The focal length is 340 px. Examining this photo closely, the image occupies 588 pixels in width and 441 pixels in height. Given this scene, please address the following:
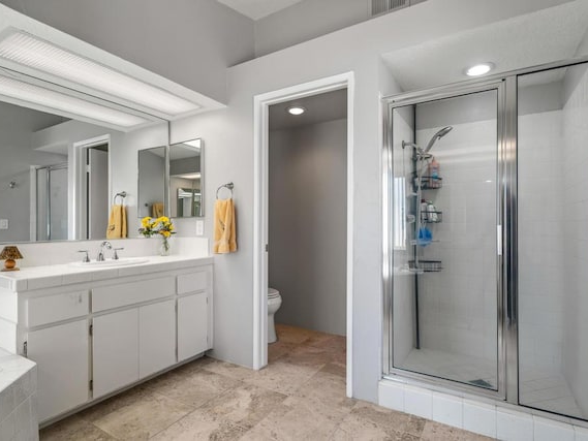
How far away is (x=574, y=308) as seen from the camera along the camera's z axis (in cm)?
192

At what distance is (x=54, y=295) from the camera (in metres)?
1.88

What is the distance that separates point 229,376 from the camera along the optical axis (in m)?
2.55

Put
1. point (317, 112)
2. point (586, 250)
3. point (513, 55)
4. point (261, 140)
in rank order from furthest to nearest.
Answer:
1. point (317, 112)
2. point (261, 140)
3. point (513, 55)
4. point (586, 250)

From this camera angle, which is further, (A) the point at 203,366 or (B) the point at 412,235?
(A) the point at 203,366

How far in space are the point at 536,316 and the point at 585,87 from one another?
1.32m

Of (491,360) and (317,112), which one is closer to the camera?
(491,360)

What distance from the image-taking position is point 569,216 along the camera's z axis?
1.88 metres

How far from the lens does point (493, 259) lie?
6.65 ft

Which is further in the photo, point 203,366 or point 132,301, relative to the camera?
point 203,366

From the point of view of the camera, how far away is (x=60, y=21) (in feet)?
5.85

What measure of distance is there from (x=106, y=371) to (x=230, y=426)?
86 centimetres

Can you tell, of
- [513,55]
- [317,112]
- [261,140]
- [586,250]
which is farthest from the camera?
[317,112]

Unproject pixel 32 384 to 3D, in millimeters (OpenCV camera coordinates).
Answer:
(-1244, 782, 1624)

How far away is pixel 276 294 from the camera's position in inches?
130

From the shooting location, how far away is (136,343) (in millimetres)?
2294

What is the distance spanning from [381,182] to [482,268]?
2.78ft

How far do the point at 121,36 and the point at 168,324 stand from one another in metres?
1.95

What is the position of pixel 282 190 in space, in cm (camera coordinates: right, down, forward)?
(-13, -35, 394)

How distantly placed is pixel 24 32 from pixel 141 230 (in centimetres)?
159

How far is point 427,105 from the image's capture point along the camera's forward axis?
86.4 inches

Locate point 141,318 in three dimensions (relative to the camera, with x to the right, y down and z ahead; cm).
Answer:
(-105, 67, 233)

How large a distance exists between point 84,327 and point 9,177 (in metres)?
1.08
